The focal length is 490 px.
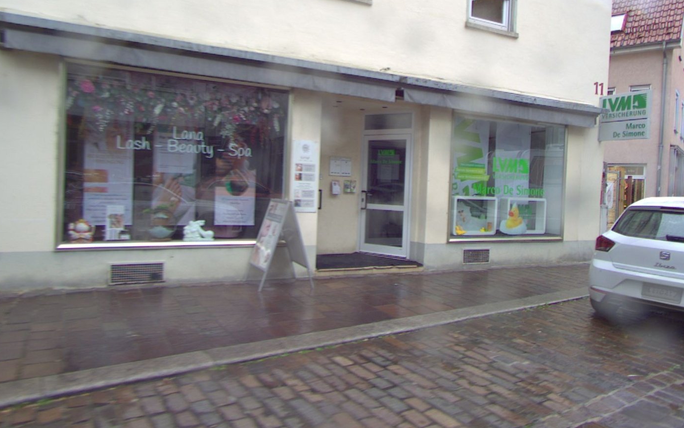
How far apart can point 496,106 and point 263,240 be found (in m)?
4.62

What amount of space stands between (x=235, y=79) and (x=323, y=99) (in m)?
2.04

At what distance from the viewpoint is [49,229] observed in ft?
18.6

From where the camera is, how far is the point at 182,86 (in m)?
6.51

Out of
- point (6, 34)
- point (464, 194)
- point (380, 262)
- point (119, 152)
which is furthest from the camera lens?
point (464, 194)

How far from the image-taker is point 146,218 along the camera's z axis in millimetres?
7168

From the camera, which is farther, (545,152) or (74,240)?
(545,152)

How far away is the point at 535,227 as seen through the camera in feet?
31.3

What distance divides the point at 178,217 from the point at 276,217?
142 cm

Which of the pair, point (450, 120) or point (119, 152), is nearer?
point (119, 152)

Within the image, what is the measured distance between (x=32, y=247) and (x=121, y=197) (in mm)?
1320

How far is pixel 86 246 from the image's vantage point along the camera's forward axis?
19.2ft

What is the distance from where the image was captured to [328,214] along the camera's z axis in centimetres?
870

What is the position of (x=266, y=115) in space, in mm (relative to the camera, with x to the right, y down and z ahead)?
(-1112, -1393, 7097)

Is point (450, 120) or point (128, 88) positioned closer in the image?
point (128, 88)

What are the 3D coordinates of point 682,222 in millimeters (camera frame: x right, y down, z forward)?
(3444, 80, 4962)

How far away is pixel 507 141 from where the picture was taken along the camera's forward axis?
9442mm

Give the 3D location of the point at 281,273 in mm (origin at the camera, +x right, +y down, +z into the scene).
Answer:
(-872, 814, 7012)

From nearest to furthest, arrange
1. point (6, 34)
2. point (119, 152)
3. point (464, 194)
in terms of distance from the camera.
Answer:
point (6, 34) < point (119, 152) < point (464, 194)

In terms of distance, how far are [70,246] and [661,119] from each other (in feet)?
62.9

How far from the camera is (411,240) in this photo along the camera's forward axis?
827cm

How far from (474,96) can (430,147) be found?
43.4 inches

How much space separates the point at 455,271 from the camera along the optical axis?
27.2ft
